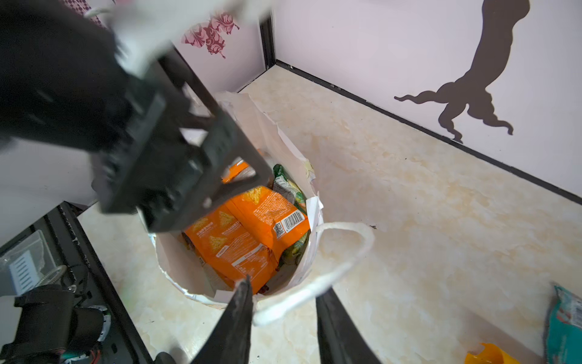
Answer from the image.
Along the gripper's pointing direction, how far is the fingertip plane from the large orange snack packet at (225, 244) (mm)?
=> Approx. 115 millimeters
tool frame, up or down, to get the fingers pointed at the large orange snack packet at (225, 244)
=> Down
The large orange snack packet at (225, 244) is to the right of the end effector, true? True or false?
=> False
